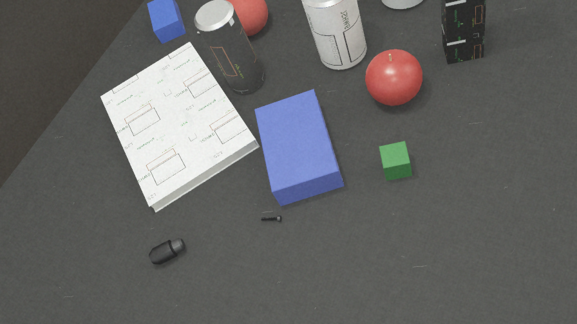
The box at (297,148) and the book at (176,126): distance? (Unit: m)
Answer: About 0.197 m.
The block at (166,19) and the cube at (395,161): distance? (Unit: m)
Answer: About 0.463 m.
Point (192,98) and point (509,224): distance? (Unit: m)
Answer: About 0.447 m.
